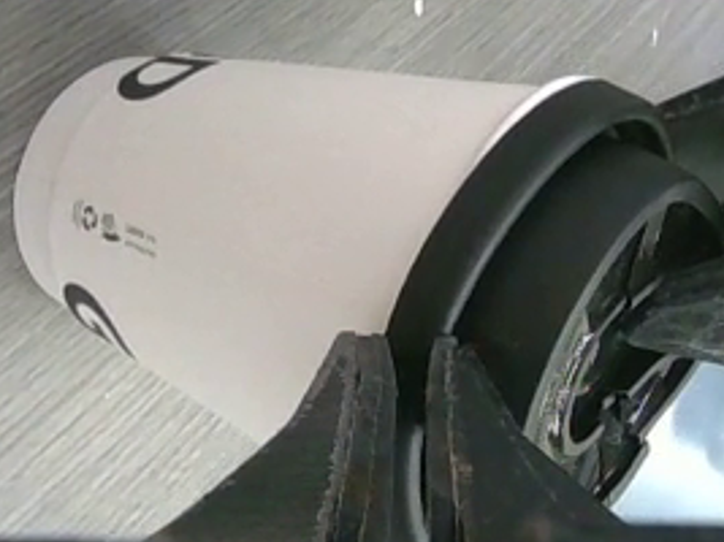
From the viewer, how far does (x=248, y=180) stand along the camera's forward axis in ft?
0.58

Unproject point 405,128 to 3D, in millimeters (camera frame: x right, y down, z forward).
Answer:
(7, -23, 168)

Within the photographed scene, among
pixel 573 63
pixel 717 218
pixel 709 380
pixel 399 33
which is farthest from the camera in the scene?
pixel 709 380

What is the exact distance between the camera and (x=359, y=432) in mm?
107

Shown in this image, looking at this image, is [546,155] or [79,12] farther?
[79,12]

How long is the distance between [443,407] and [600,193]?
0.06 metres

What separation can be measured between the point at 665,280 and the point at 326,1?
0.458 ft

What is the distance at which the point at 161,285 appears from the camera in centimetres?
18.8

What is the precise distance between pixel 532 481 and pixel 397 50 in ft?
0.78

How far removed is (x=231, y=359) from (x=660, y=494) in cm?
54.2

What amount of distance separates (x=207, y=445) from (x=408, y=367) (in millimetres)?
161

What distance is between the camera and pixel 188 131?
19.2 centimetres

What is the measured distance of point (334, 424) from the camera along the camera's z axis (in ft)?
0.35

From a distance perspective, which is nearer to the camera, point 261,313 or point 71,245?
point 261,313

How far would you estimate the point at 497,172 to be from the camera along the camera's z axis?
15.2 cm

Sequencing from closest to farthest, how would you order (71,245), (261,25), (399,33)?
1. (71,245)
2. (261,25)
3. (399,33)

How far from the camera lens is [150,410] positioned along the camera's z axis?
27.5cm

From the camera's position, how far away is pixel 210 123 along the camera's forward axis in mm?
191

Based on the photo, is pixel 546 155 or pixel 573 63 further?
pixel 573 63

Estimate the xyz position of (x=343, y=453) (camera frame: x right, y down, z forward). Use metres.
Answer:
(-0.002, 0.017, 0.100)

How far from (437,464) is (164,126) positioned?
0.12m

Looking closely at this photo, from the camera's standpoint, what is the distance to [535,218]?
154 mm

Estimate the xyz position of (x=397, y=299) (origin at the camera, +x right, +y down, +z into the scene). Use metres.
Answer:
(0.005, 0.004, 0.153)
